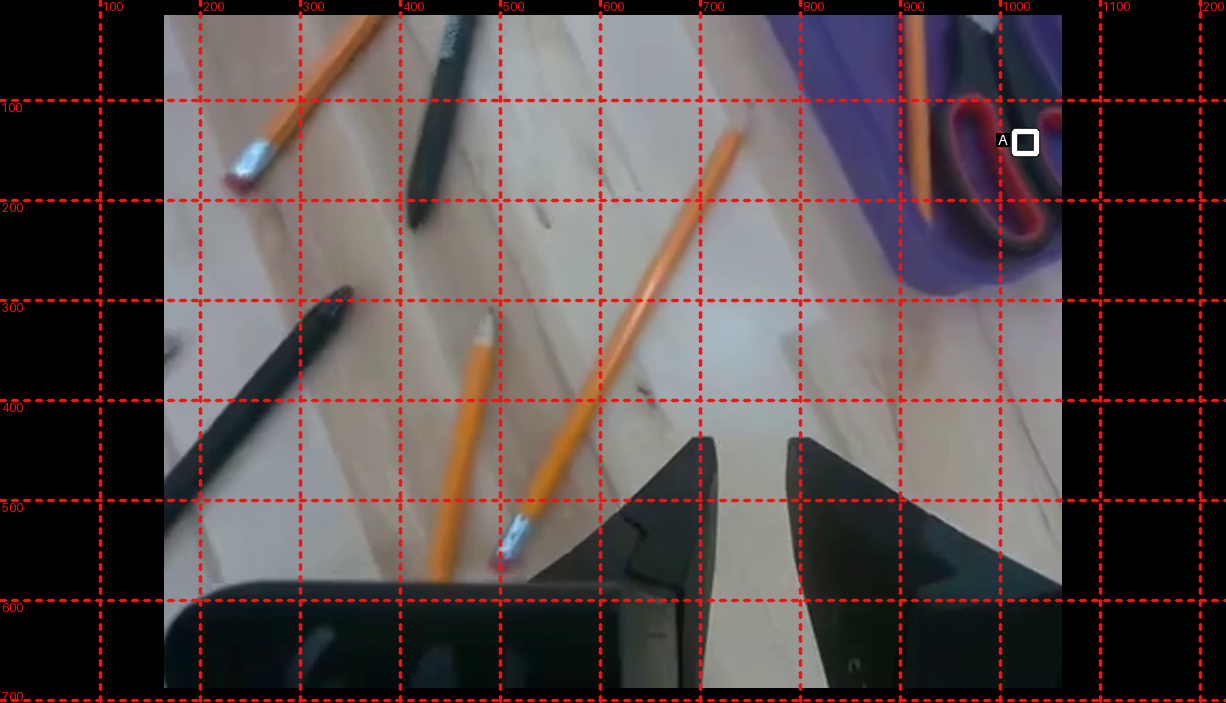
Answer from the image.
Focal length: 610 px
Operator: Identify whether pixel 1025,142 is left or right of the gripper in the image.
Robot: right
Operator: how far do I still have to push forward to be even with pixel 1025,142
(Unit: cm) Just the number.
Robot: 15.7
